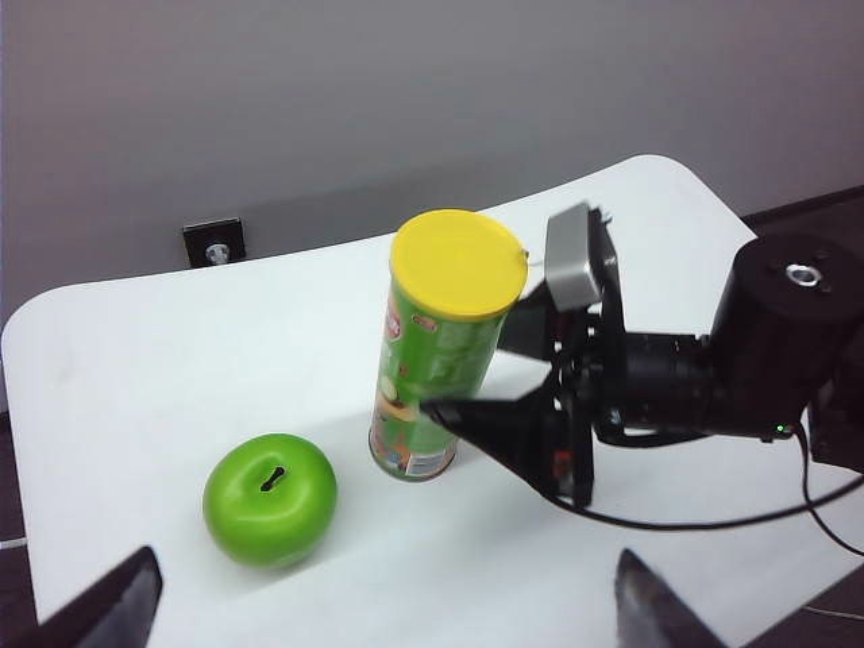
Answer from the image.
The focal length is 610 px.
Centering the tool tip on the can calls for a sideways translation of 3mm right.
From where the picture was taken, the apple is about 367mm away.
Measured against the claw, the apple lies left.
